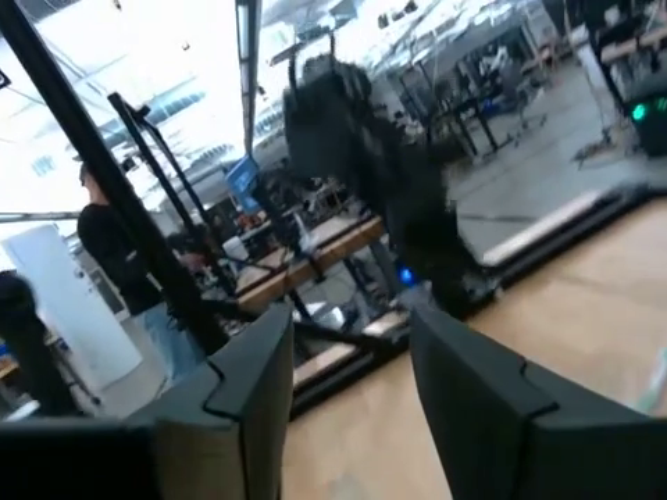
how far past the spot at (167, 353) is the spot at (107, 381), depth-wise
The spot at (107, 381) is 3.0 m farther back.
how far past the spot at (605, 164) is the spot at (168, 77), depth-wise
The spot at (168, 77) is 0.7 m farther back.
If I'm looking through this camera, how far away is the spot at (6, 211)?
Its depth is about 4.3 m.
